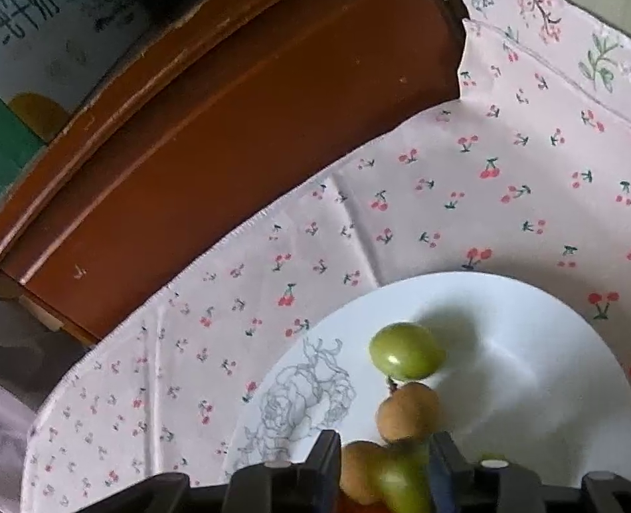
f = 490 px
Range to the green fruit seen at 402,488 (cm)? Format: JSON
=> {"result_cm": 16.4}
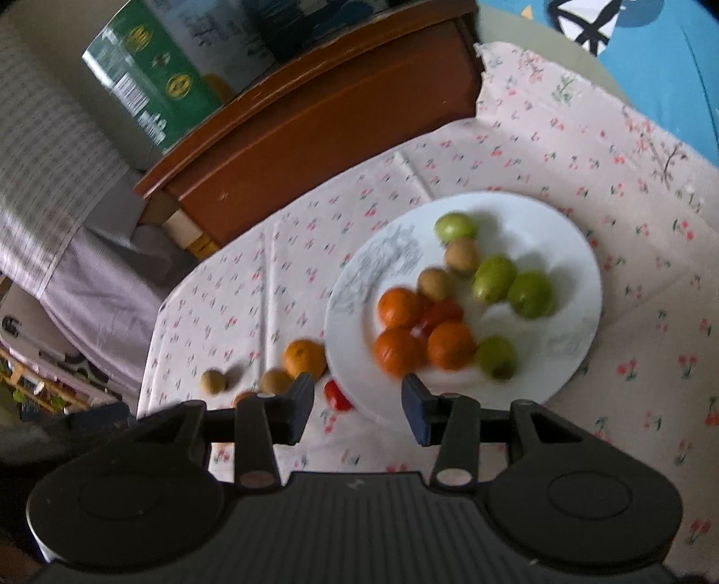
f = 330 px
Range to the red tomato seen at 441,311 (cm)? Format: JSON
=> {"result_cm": 21.1}
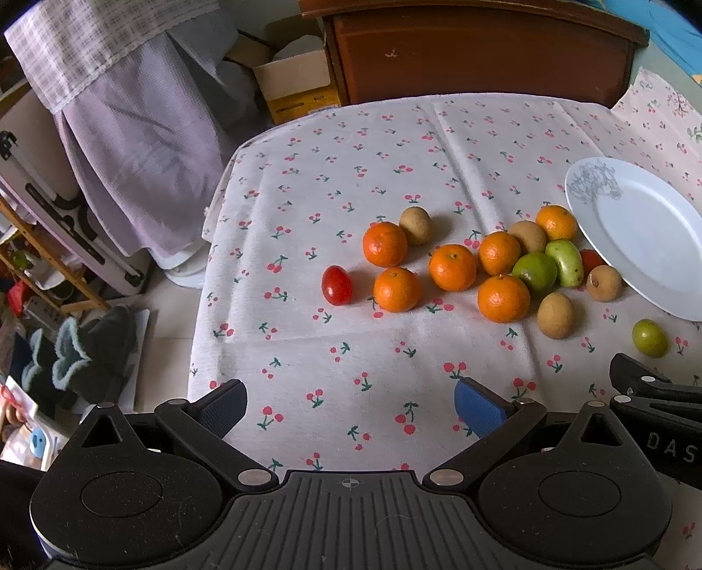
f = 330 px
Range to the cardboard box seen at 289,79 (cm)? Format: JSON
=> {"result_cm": 45.2}
